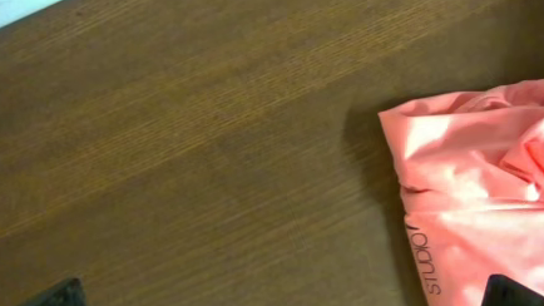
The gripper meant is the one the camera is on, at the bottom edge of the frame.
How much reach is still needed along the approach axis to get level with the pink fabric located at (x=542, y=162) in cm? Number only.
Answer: 15.1
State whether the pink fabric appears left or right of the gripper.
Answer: right
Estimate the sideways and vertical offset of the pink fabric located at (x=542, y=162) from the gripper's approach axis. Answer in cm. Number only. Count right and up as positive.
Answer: 15.6, -4.2
